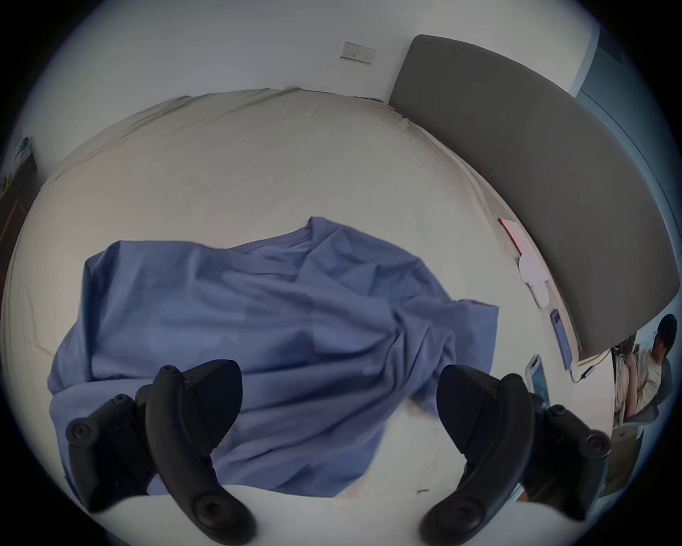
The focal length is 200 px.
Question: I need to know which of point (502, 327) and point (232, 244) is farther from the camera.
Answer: Point (502, 327)

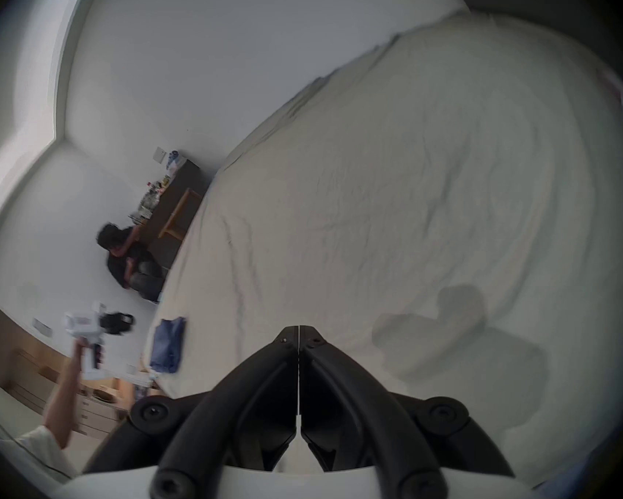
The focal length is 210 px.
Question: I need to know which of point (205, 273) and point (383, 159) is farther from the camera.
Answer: Point (205, 273)

